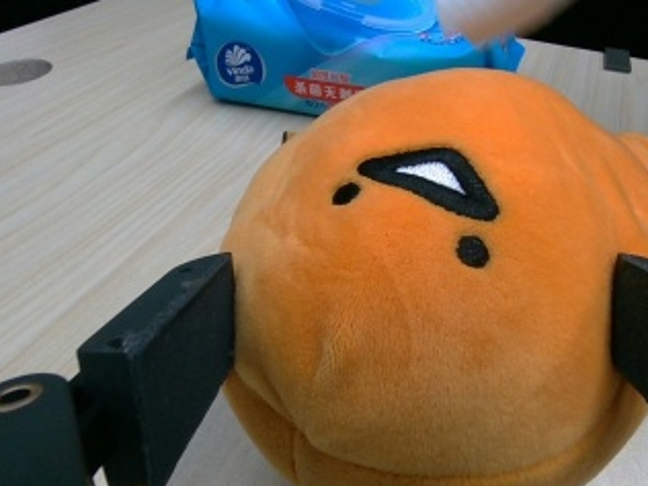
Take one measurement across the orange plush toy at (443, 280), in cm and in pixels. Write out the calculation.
Real span ≈ 7.3 cm
Edges: (236, 280), (612, 280)
Span in the image = 612 - 236 = 376 px
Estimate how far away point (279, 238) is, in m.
0.09
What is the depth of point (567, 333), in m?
0.08
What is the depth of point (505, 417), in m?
0.07
